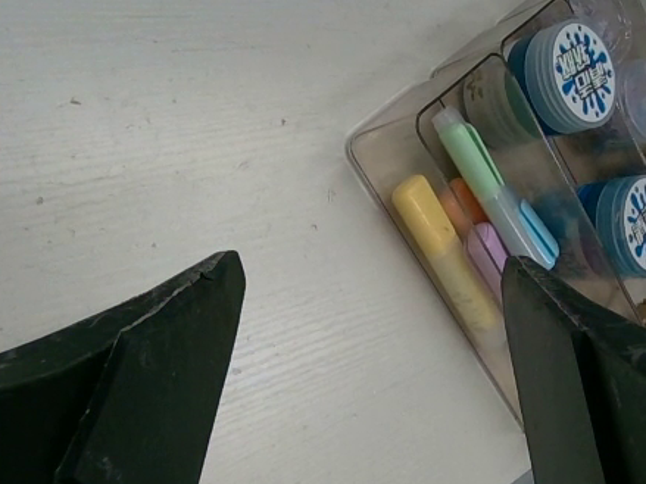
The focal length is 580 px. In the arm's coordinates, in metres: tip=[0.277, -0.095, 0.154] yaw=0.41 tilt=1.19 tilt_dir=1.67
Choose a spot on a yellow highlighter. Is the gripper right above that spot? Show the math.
Yellow highlighter: at (417, 203)
Where the gripper would land: (194, 288)
Offset right in the image ≈ 0.109 m
Offset up in the image ≈ 0.048 m
Image right, in the arm's axes = (cos(yaw), sin(yaw)) = (cos(0.41), sin(0.41)) = (0.917, 0.399)
Image up, in the arm's axes = (-sin(yaw), cos(yaw)) = (-0.399, 0.917)
Move = offset right × image right + offset up × image up = 0.109 × (0.917, 0.399) + 0.048 × (-0.399, 0.917) = (0.081, 0.088) m
Goal = tip + move = (0.277, -0.095) + (0.081, 0.088) = (0.358, -0.007) m
Length of the move = √(0.081² + 0.088²) = 0.120 m
Lined up (within 0.02 m)? 0.120 ≥ 0.02, so no
